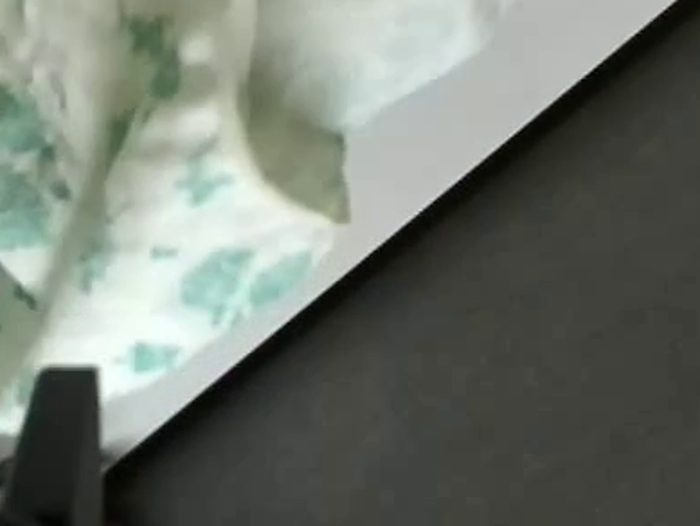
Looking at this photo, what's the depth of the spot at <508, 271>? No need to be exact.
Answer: 71 centimetres.
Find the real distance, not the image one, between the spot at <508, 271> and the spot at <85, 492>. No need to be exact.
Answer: 59 centimetres.
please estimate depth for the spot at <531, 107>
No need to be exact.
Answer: 74 centimetres.
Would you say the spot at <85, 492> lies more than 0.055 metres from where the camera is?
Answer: Yes.
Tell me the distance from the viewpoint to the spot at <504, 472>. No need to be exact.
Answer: 66 centimetres.
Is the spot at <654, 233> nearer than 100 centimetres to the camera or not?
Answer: Yes.
